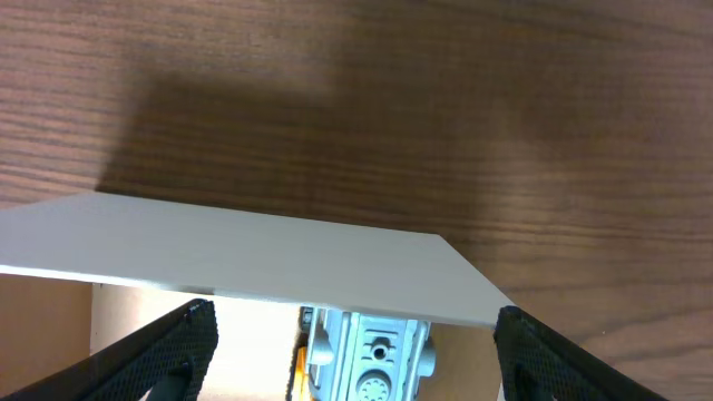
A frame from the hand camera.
How far is it from the surface at x=682, y=320 over to the surface at x=178, y=179 (cm)? Return JSON.

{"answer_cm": 30.6}

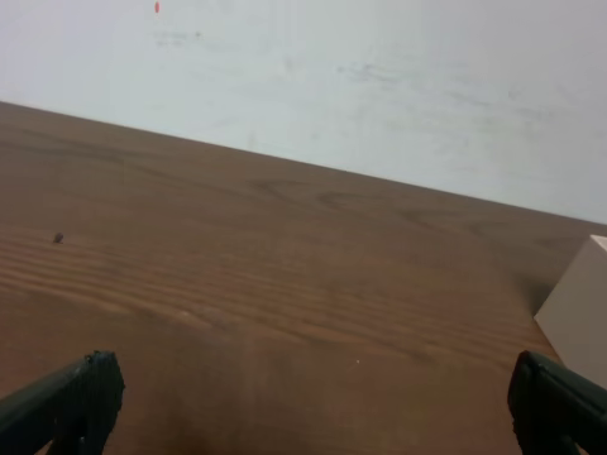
How far is it from the surface at x=17, y=97 over to the surface at x=364, y=417 (cm)? Return JSON.

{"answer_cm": 63.6}

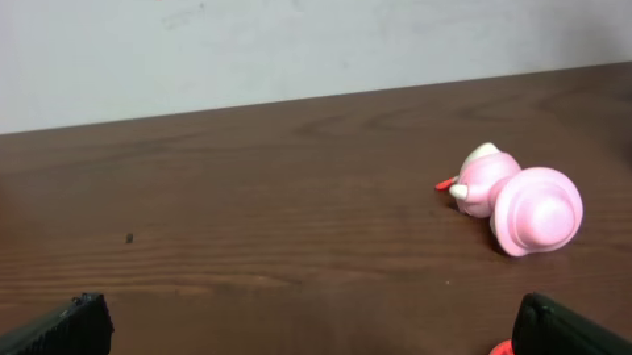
How far is it from the surface at x=161, y=228 over to the surface at x=157, y=205 (cm)? Return JSON.

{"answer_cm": 4.1}

